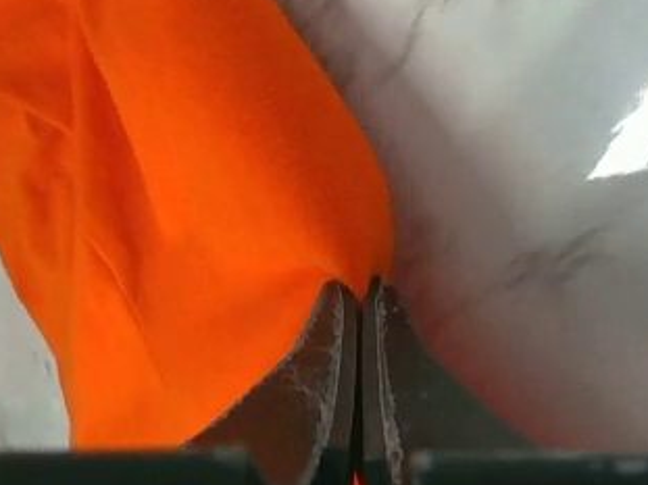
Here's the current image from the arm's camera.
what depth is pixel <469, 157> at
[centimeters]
15.1 cm
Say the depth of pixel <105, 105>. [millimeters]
222 mm
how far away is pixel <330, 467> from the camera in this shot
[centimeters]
7.3 cm
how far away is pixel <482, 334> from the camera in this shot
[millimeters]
162 mm
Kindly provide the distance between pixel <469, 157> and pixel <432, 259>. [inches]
1.0 in
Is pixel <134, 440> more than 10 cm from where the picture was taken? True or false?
true
